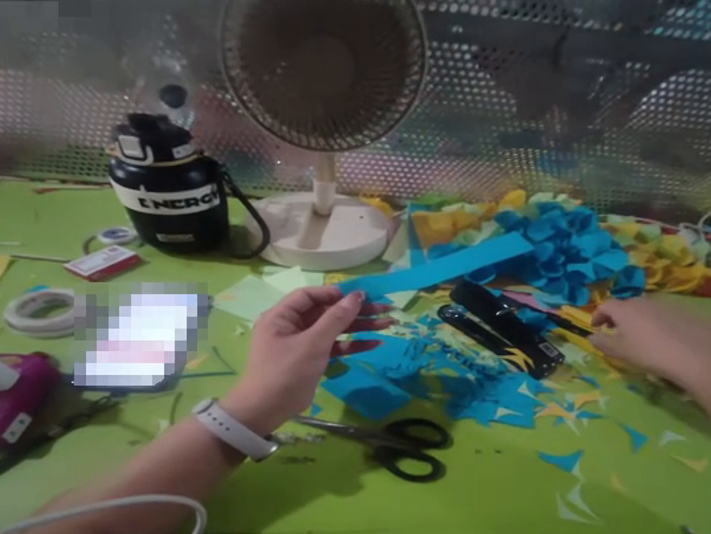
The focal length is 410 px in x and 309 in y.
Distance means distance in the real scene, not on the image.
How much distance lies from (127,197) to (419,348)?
372mm

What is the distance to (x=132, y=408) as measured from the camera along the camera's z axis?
32.4cm

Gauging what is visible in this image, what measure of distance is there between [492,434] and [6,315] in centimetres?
47.8

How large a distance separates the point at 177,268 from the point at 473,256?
0.360 metres

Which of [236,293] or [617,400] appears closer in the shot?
[617,400]

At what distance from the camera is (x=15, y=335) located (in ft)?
1.310

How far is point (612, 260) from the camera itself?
0.499 metres

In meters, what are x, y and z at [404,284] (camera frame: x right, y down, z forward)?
(0.060, 0.029, 0.515)

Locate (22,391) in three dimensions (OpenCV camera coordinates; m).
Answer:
(-0.262, 0.127, 0.309)

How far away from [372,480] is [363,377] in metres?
0.122

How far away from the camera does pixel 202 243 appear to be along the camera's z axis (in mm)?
525

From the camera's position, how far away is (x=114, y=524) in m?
0.188

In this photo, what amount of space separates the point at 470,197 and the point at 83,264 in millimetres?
539

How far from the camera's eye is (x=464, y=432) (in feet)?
1.036

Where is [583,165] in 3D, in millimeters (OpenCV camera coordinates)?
(403, -225, 801)

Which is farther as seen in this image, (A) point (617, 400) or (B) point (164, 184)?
(B) point (164, 184)

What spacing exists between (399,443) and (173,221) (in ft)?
1.343

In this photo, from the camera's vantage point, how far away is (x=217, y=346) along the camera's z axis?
0.403 metres

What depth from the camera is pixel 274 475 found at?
0.270 m

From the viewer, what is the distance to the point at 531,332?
0.389 m
